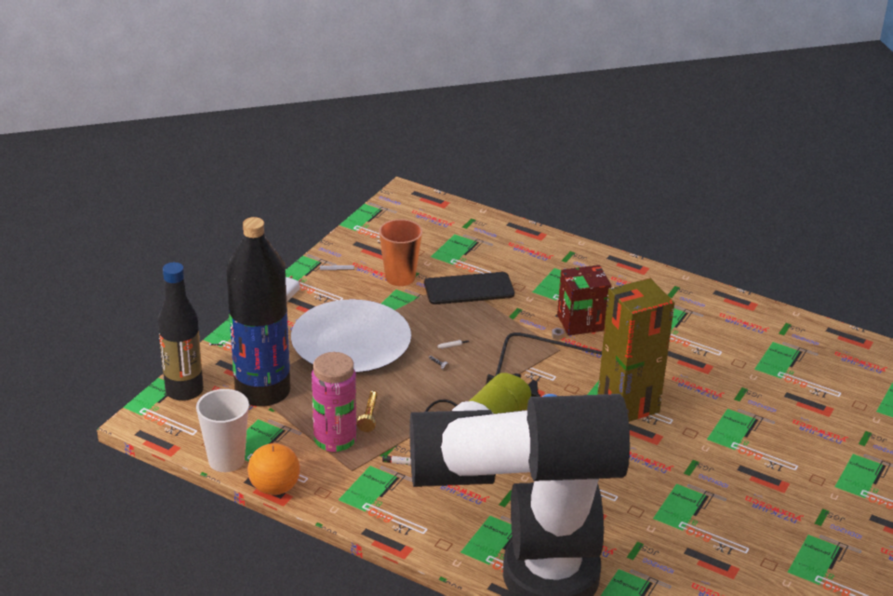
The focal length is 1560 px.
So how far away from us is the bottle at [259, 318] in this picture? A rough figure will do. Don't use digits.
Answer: two hundred thirty-three centimetres
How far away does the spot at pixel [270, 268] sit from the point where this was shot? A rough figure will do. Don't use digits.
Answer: two hundred twenty-nine centimetres
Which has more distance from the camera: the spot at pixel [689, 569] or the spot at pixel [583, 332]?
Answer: the spot at pixel [583, 332]
